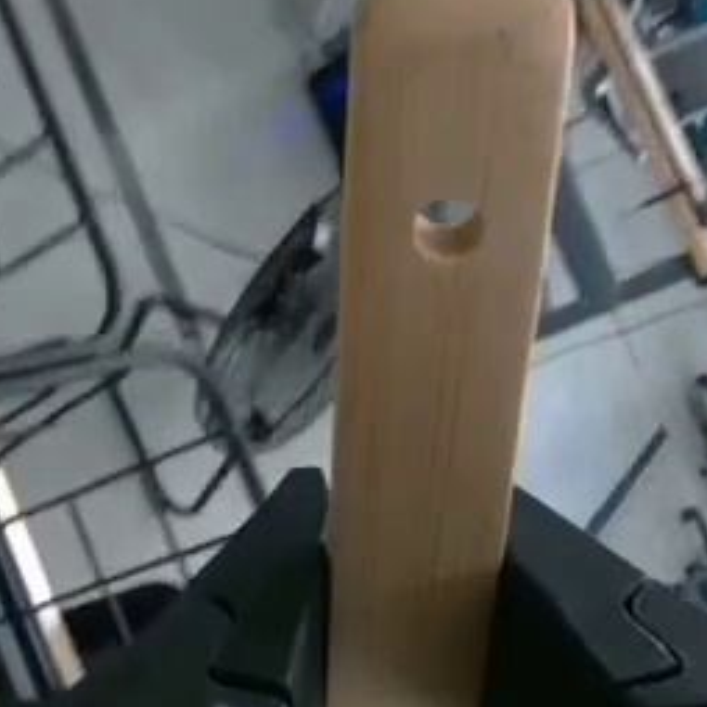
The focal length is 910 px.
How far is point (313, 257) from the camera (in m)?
1.51
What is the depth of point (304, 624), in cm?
6.9
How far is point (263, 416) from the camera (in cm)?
151.8
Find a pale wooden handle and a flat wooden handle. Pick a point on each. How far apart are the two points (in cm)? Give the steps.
Pale wooden handle: pixel (441, 151), depth ≈ 6.8 cm
Flat wooden handle: pixel (424, 499), depth ≈ 7.8 cm
Offset across the image ≈ 2.8 cm
Depth offset = 7.8 − 6.8 = 1.0 cm
Distance = √(offset across the image² + depth offset²) = √(2.8² + 1.0²) = 3.0 cm
